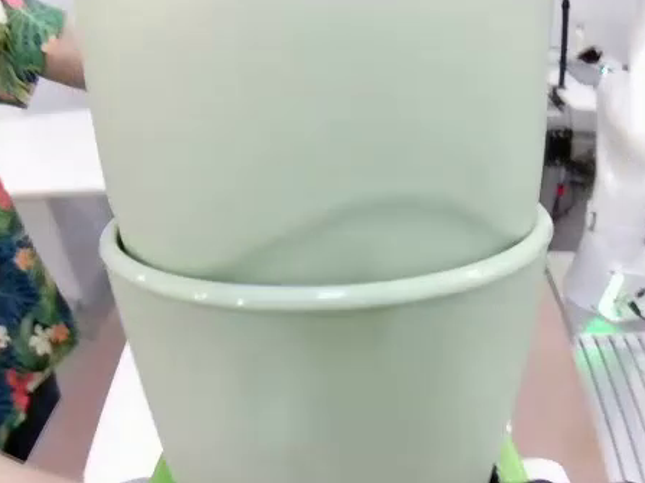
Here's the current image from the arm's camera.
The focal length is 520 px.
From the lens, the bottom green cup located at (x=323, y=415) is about 6.9 cm away.
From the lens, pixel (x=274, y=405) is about 6.9 cm away.
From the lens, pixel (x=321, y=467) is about 7.3 cm away.
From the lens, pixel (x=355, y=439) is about 7.1 cm away.
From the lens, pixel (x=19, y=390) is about 58.1 cm away.
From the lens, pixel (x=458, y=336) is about 6.8 cm away.
